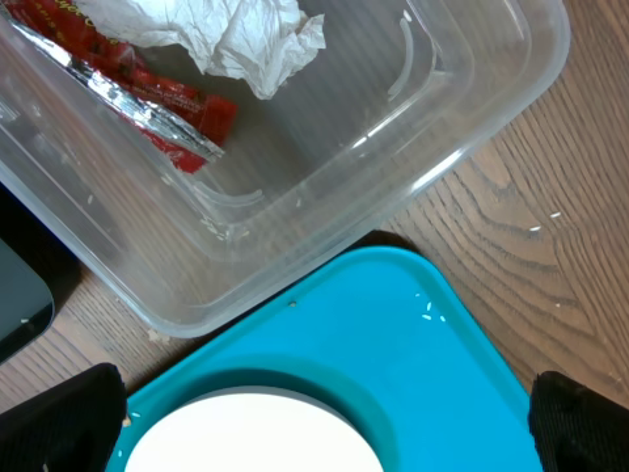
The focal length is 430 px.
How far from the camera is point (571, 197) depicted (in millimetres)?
259

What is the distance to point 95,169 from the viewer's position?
25.3cm

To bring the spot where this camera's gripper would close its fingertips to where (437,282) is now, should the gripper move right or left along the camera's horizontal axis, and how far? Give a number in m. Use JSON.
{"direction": "right", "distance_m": 0.076}

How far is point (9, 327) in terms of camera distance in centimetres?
28.5

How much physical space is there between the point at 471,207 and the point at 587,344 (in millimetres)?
137

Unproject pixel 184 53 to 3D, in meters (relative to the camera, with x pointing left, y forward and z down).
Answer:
(0.069, 0.228, -0.097)

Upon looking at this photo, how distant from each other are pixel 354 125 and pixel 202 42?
0.091 metres

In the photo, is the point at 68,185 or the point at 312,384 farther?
the point at 312,384

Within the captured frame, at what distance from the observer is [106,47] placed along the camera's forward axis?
218 millimetres

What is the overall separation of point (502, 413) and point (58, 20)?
0.363m

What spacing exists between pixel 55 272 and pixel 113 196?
0.182 ft

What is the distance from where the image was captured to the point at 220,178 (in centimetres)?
25.5

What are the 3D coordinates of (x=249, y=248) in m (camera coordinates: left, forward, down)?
(0.040, 0.268, 0.008)

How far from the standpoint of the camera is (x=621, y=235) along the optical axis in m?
0.267

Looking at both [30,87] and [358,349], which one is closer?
[30,87]

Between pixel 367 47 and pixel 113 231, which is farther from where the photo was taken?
pixel 113 231

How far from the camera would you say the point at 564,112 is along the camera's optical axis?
0.800 ft

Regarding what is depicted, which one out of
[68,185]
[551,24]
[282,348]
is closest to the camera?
[551,24]

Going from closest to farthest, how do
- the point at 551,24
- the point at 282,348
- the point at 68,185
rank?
the point at 551,24
the point at 68,185
the point at 282,348

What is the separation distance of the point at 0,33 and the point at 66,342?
0.621 feet

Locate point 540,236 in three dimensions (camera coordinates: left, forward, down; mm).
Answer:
(-145, 267, 0)

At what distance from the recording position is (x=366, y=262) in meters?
0.269

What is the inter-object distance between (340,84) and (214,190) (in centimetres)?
9.6

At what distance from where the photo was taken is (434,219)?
264mm

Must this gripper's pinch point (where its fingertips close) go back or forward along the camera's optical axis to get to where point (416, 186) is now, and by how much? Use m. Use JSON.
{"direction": "forward", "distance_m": 0.156}

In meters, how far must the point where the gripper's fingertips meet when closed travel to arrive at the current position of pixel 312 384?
0.213

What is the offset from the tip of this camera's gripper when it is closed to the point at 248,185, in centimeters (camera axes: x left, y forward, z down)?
(4.2, 16.1, -6.4)
